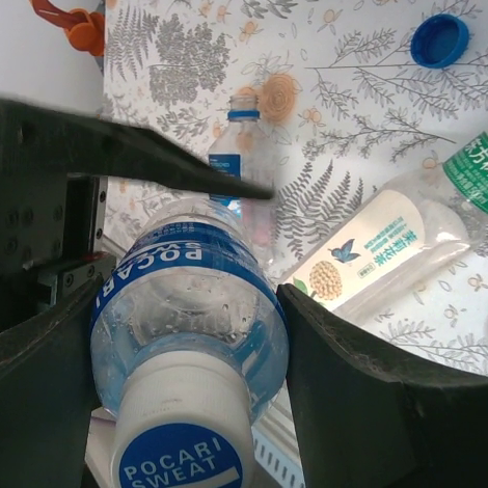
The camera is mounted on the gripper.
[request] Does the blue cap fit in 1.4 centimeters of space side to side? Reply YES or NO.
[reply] NO
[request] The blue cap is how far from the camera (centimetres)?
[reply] around 25.8 centimeters
